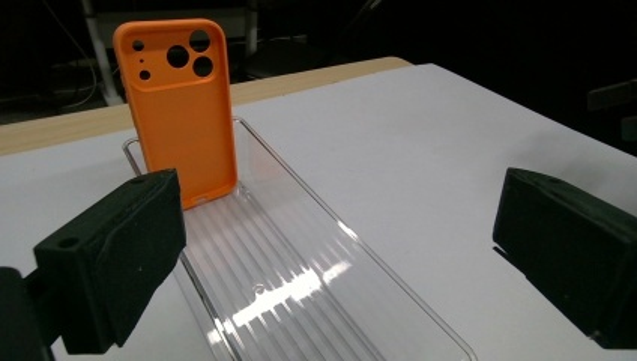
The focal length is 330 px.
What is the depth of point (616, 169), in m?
0.478
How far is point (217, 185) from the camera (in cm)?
31.2
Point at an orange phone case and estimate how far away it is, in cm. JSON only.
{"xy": [176, 92], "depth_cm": 24.9}
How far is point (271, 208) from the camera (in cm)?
31.7
